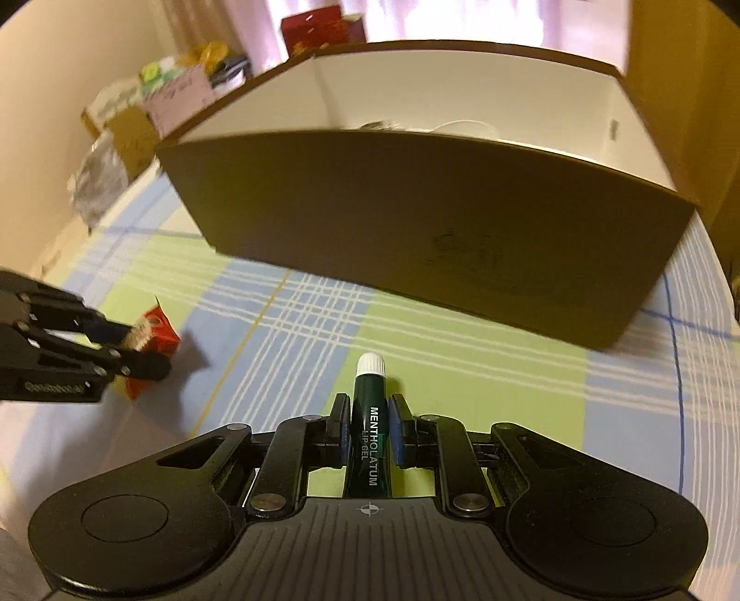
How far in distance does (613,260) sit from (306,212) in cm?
16.9

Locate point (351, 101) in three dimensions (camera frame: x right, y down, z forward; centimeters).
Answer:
(-2.4, -26.8, 36.3)

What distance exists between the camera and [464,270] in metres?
0.182

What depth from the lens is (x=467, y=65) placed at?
10.61 inches

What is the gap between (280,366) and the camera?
0.216 meters

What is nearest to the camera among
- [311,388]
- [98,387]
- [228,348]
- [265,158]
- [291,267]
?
[98,387]

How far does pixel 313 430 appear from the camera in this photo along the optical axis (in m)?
0.094

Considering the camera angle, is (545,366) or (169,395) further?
(169,395)

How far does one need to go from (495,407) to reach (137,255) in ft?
1.281

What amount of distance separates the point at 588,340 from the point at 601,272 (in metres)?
0.059

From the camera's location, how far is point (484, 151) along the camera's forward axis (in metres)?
0.119

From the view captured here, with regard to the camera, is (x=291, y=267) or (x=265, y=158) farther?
(x=291, y=267)

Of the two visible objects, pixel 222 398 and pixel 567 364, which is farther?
pixel 222 398

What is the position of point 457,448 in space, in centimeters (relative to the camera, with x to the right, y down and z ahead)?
(2.0, 3.1, 7.7)

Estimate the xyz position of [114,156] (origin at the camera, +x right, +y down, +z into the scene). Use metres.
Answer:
(-0.884, -0.559, 0.840)

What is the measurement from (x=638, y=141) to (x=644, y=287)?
0.379 feet

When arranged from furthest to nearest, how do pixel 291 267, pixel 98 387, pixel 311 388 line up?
1. pixel 291 267
2. pixel 311 388
3. pixel 98 387

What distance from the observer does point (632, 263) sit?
0.122m

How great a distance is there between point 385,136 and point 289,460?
0.128 m

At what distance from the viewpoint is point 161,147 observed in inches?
7.80

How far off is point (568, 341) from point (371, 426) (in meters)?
0.142

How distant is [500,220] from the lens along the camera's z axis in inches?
5.63

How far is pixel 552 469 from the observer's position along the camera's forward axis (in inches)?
2.44
